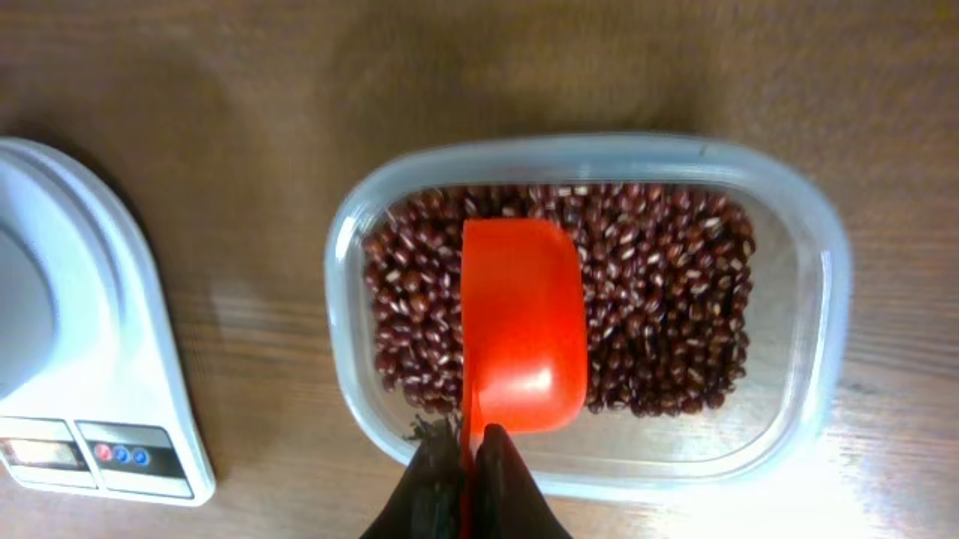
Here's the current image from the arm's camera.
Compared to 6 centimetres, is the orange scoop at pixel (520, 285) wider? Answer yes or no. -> no
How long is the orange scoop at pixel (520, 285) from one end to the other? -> Probably 5 centimetres.
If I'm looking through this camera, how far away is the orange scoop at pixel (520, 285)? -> Looks like 11 centimetres.
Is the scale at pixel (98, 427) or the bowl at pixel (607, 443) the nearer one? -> the bowl
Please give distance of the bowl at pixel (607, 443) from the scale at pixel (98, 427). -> Around 30 centimetres, point to point.
